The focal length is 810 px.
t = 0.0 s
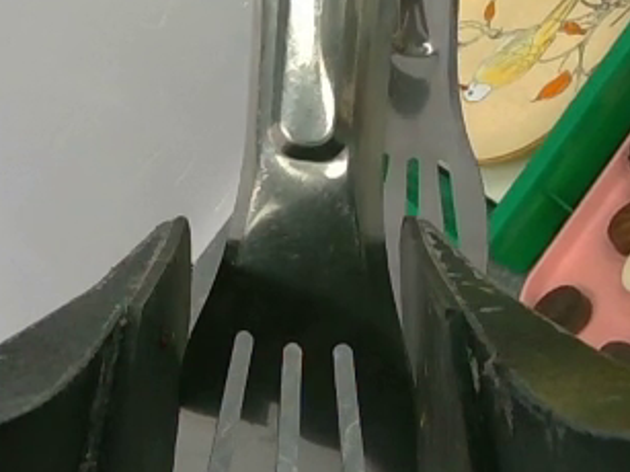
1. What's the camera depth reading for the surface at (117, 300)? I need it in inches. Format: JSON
{"answer_in": 4.1}
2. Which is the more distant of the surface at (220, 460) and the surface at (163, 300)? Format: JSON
{"answer": "surface at (220, 460)"}
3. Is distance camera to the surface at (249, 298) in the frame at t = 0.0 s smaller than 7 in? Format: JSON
{"answer": true}
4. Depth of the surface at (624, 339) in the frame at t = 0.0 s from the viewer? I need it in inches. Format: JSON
{"answer_in": 17.0}
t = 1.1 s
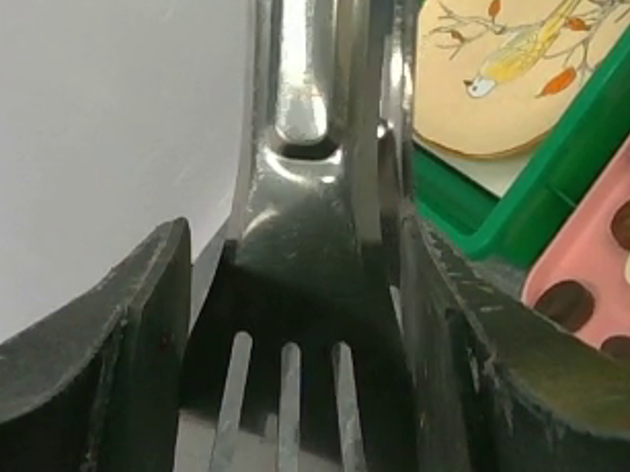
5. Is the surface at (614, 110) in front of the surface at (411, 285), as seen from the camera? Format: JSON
{"answer": false}
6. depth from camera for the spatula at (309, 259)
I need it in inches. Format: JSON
{"answer_in": 5.3}
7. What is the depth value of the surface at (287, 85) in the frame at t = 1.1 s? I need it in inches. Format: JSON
{"answer_in": 5.1}
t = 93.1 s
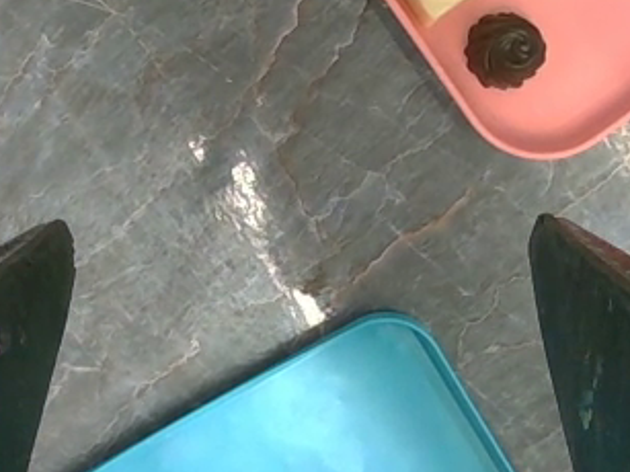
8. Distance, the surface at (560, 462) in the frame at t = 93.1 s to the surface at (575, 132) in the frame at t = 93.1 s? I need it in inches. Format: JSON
{"answer_in": 5.4}
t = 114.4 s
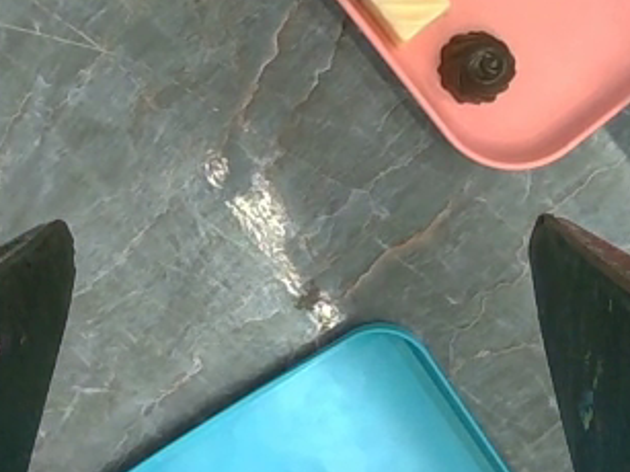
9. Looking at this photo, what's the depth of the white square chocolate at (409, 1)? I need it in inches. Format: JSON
{"answer_in": 11.7}
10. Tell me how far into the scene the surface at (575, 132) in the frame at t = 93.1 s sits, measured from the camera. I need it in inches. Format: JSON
{"answer_in": 12.1}
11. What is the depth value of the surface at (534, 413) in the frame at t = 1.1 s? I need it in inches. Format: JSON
{"answer_in": 2.7}
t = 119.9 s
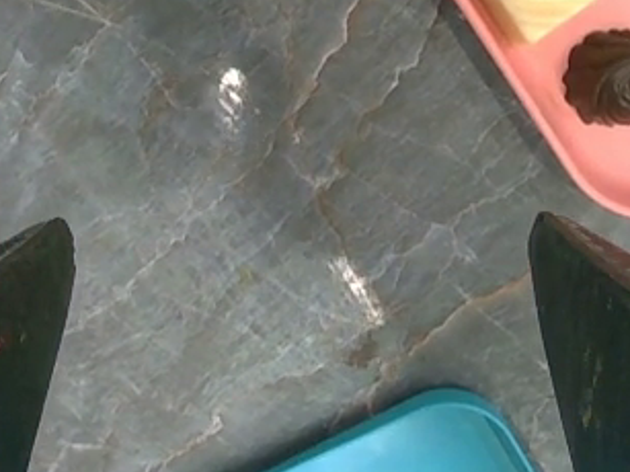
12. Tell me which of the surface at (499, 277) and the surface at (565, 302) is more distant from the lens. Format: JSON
{"answer": "surface at (499, 277)"}
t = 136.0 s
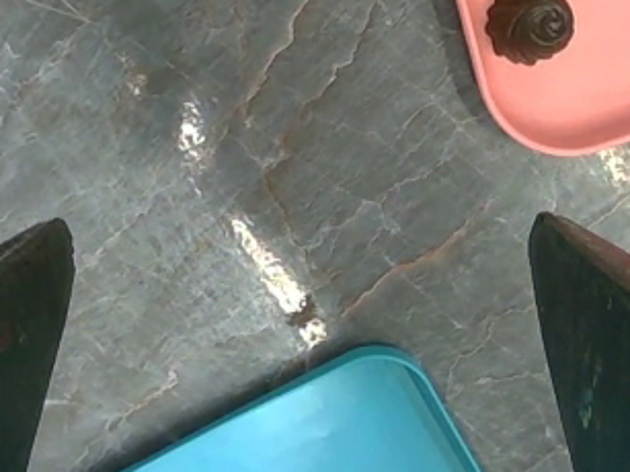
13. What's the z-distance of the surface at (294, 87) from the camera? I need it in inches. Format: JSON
{"answer_in": 11.0}
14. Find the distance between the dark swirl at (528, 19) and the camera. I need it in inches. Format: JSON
{"answer_in": 10.3}
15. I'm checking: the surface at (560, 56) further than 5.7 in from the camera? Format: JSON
{"answer": true}
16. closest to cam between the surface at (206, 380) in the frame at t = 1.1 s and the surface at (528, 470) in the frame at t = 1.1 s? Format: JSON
{"answer": "surface at (528, 470) in the frame at t = 1.1 s"}
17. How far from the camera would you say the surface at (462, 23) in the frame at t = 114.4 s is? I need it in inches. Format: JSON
{"answer_in": 12.3}
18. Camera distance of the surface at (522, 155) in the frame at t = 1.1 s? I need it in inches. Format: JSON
{"answer_in": 19.6}
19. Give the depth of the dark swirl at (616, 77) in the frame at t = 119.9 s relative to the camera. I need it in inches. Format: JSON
{"answer_in": 8.6}
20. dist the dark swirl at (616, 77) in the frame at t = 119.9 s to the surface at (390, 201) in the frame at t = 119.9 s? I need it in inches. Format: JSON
{"answer_in": 3.0}
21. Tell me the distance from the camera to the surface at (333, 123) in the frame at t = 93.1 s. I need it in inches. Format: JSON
{"answer_in": 12.2}
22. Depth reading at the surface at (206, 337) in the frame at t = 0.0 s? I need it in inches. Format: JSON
{"answer_in": 5.5}
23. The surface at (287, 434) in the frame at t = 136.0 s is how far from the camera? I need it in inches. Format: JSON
{"answer_in": 12.5}
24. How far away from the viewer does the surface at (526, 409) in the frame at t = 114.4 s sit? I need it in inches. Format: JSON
{"answer_in": 13.7}
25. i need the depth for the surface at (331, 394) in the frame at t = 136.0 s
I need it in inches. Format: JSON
{"answer_in": 12.4}
